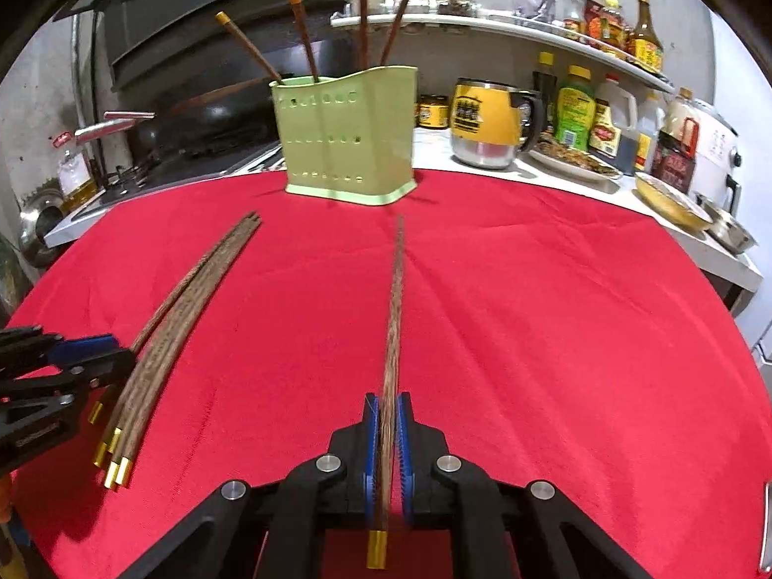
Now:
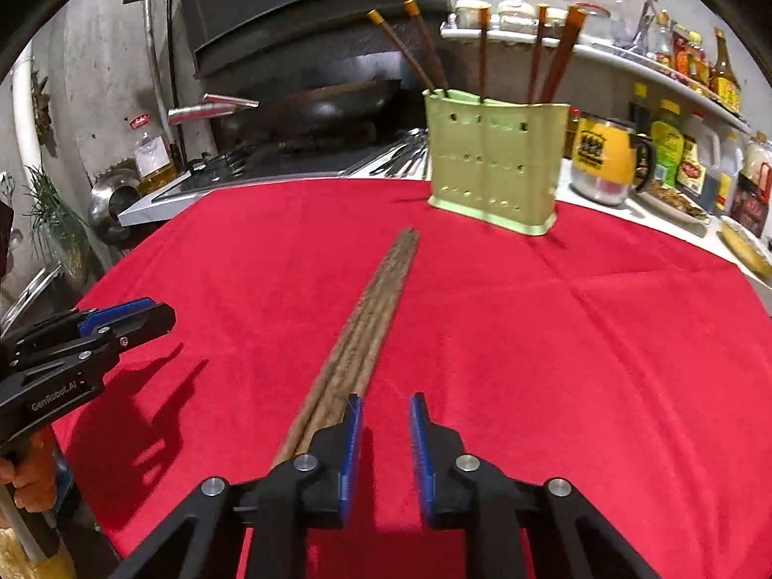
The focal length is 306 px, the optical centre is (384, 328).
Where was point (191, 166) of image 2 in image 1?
[107, 180]
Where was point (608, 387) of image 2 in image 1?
[422, 350]
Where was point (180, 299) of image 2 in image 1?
[71, 311]
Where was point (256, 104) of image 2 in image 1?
[152, 116]
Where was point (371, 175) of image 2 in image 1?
[249, 171]
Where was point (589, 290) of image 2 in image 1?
[427, 249]
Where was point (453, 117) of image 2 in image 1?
[293, 101]
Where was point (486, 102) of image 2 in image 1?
[319, 80]
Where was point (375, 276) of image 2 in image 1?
[205, 266]
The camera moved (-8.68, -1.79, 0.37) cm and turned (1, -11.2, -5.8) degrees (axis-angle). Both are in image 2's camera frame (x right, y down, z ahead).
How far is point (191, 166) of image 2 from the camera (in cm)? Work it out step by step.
Match in image 1: (107, 180)
Lens distortion: too large to triangulate
Depth by eye ≈ 68.3 cm
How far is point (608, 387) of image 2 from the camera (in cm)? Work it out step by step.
Match in image 1: (422, 350)
Lens distortion: too large to triangulate
Depth by eye ≈ 14.5 cm
